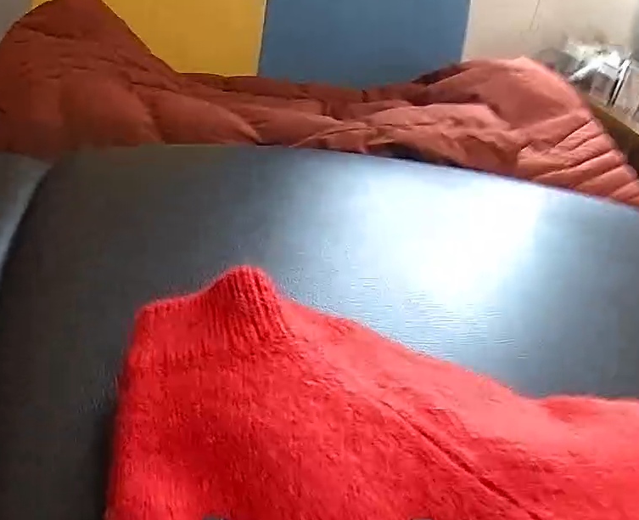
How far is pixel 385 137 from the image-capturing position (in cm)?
46.3

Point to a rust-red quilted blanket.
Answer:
(257, 98)

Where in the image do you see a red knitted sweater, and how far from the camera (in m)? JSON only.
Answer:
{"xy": [342, 465], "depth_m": 0.117}

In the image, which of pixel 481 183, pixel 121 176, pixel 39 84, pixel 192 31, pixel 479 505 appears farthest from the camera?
pixel 192 31

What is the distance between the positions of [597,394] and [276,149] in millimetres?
281

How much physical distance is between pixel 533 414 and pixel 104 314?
179 millimetres

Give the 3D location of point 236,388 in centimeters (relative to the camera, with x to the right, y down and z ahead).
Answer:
(-2.2, 3.4, 13.4)

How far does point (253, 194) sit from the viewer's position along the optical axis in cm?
33.2

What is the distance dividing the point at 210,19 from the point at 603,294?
2.352ft

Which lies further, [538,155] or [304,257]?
[538,155]

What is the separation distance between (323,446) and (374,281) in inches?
6.29

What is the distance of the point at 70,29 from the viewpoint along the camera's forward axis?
56.7cm

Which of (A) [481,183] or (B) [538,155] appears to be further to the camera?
(B) [538,155]

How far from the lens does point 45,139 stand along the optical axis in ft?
1.59

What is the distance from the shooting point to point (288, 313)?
15.6cm

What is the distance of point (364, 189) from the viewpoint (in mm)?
367

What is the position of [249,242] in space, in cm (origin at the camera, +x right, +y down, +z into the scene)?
(-3.8, -1.0, 28.4)

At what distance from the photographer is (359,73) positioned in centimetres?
88.4

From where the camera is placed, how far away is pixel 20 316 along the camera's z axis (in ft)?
0.68
